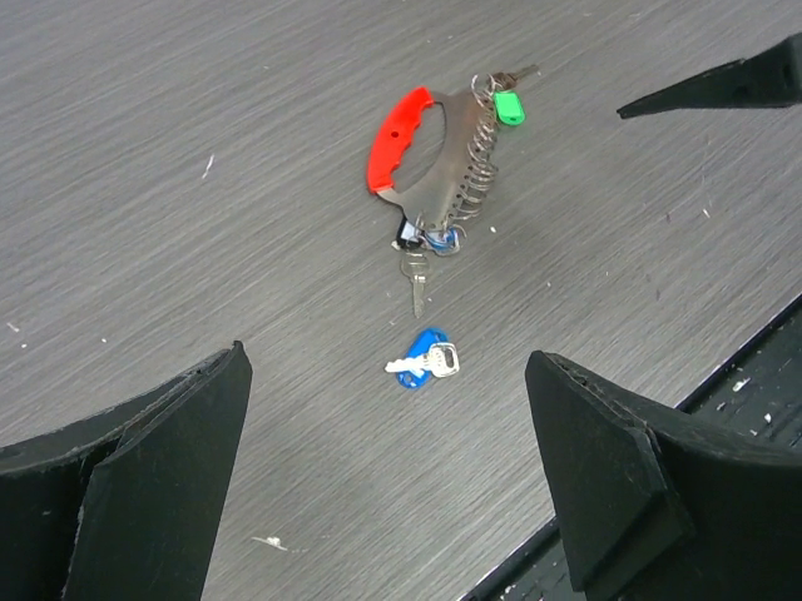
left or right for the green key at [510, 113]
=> right
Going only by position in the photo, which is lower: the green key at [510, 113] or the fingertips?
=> the fingertips
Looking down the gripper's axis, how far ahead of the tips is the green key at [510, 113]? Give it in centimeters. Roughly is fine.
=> 32
